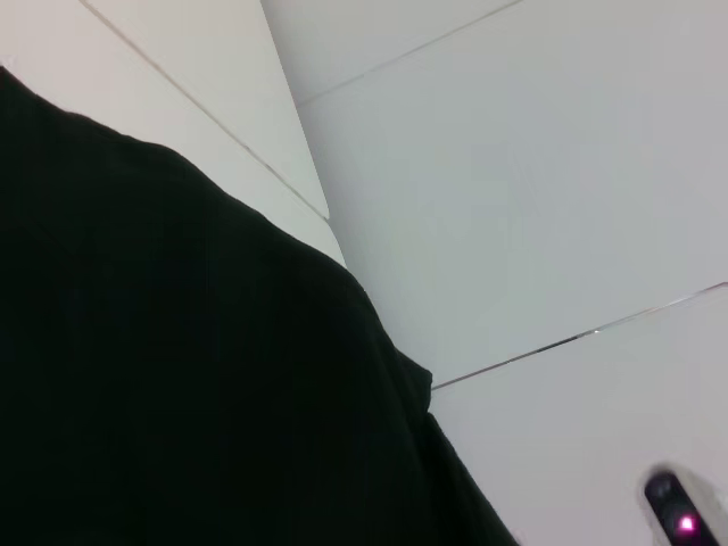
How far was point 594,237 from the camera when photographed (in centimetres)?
66.9

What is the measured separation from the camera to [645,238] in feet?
2.15

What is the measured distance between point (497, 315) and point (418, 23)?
1.083 feet

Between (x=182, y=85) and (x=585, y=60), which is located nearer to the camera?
(x=182, y=85)

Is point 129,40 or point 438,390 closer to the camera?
point 129,40

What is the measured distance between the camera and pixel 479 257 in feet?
2.27

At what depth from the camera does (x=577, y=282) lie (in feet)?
2.18

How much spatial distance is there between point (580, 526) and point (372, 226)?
346 mm

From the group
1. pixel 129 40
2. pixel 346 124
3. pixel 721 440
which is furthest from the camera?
pixel 346 124

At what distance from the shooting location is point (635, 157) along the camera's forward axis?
2.202 ft

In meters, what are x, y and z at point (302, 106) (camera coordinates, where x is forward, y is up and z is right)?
(0.775, 0.191, -0.060)

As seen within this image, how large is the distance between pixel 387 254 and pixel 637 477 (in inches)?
12.27

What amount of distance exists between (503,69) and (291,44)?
9.51 inches

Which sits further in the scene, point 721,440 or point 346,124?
point 346,124

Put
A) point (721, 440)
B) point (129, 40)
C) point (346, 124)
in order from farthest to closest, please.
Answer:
point (346, 124) > point (721, 440) > point (129, 40)

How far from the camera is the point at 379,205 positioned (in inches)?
28.71

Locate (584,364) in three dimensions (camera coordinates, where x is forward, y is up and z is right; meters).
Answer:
(0.651, -0.082, 0.213)

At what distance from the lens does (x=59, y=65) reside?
31.3cm

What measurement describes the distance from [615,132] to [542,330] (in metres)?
0.21

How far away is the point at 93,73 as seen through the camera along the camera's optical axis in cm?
34.2

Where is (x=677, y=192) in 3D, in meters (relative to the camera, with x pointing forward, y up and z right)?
(0.656, 0.079, 0.301)

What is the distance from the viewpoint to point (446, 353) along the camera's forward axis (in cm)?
68.3

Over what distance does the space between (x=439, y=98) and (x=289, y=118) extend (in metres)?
0.16
